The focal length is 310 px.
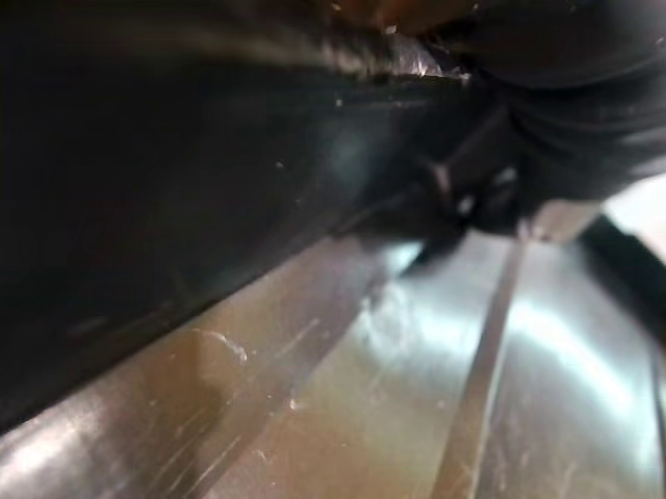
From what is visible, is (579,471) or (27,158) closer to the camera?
(27,158)

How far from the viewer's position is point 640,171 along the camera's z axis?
128 mm

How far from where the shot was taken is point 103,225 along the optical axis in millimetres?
72

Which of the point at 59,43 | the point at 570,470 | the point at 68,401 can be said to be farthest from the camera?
the point at 570,470

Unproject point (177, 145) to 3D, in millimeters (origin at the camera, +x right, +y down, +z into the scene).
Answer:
(-36, -25, 67)

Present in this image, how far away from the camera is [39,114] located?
7.0cm

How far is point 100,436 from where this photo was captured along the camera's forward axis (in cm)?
8.5

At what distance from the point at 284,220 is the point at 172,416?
0.068 m

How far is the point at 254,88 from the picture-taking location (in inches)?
2.92

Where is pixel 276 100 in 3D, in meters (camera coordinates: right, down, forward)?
(-0.017, -0.041, 0.080)

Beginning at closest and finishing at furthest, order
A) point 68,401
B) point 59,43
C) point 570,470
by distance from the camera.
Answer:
1. point 59,43
2. point 68,401
3. point 570,470

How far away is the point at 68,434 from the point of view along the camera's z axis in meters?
0.082

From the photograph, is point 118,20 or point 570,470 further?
point 570,470

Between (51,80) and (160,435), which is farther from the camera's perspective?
(160,435)

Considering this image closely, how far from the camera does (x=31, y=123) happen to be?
7.1 centimetres

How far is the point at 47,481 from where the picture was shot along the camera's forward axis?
0.072 metres

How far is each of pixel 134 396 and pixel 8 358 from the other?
0.098ft

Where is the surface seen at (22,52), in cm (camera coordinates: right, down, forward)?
(-4.6, -3.0, 4.3)

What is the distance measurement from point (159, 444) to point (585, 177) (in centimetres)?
18.6

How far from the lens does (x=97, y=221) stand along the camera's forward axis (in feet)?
0.229

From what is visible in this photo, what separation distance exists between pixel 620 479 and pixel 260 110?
0.690ft
